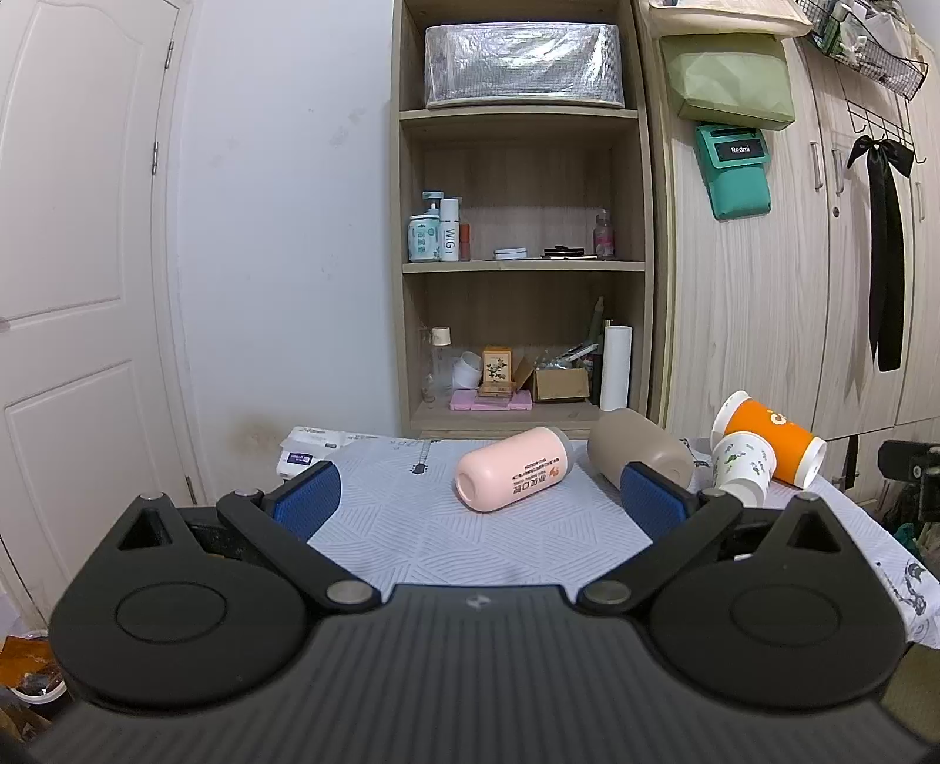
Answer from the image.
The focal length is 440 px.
- Give me the signed offset of the pink bottle from the camera along each of the axes x forward, y left, z up, in inches.
= (15.2, -0.7, -4.0)
- Camera-frame coordinates of the orange paper cup (x forward, y left, z up), in inches?
= (14.9, -13.9, -3.8)
